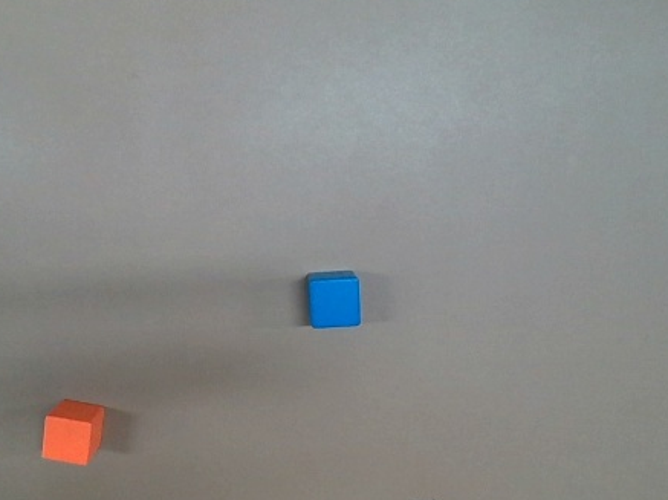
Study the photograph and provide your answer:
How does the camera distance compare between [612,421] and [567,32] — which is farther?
[612,421]

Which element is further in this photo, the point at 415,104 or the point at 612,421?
the point at 612,421

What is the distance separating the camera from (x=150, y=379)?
635 millimetres

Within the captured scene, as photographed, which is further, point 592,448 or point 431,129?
point 592,448

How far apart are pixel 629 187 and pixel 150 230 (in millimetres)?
501

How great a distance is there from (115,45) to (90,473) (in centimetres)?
47.1

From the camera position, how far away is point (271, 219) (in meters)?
0.626

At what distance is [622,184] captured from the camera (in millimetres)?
647

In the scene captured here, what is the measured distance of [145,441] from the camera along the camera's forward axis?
0.643 meters

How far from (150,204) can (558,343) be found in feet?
1.526

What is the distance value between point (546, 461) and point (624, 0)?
48.7cm

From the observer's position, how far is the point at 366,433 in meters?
0.661

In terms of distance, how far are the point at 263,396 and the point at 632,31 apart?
20.83 inches

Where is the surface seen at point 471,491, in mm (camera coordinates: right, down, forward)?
(158, 279, 678)

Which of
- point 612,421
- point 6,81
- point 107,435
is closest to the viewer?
point 6,81

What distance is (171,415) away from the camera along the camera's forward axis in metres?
0.642

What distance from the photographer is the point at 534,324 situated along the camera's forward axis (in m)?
0.659

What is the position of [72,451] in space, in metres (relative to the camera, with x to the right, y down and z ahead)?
(-0.277, 0.213, 0.587)

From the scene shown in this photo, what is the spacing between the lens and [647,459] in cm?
68.9

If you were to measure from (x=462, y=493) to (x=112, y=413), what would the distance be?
0.412 metres

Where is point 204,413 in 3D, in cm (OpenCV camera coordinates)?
(-14.7, 18.4, 64.4)

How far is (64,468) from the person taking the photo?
0.640 meters

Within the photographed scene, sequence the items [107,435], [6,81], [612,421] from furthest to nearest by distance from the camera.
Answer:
[612,421] > [107,435] > [6,81]
